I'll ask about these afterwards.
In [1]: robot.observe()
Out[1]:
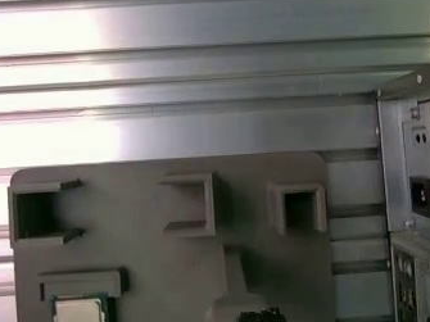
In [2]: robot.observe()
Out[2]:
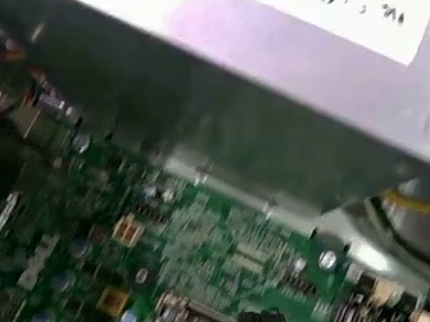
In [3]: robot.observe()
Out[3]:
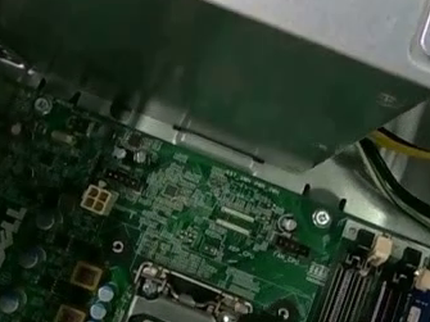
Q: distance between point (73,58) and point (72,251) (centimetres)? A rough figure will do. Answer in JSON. {"result_cm": 9}
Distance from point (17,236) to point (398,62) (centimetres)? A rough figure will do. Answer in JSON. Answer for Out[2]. {"result_cm": 20}
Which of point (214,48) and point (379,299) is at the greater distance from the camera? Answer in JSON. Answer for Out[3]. {"result": "point (379,299)"}
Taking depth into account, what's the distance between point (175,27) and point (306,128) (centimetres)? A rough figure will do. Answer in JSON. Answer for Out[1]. {"result_cm": 12}
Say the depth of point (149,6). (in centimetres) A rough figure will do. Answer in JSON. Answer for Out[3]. {"result_cm": 10}
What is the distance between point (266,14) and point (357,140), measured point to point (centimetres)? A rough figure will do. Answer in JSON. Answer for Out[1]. {"result_cm": 11}
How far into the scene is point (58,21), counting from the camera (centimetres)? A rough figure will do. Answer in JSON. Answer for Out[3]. {"result_cm": 14}
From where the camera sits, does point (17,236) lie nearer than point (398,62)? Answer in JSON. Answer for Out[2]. {"result": false}
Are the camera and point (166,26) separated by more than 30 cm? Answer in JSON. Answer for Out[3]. {"result": false}
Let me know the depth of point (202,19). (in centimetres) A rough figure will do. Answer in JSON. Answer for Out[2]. {"result_cm": 11}
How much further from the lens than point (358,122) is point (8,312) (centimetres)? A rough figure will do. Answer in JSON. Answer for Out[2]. {"result_cm": 13}
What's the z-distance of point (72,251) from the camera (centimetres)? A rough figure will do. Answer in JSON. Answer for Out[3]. {"result_cm": 22}
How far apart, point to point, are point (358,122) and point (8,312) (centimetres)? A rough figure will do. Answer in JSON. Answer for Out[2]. {"result_cm": 19}
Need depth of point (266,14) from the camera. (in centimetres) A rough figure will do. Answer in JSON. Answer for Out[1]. {"result_cm": 36}
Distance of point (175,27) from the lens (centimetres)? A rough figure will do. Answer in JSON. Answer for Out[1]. {"result_cm": 36}
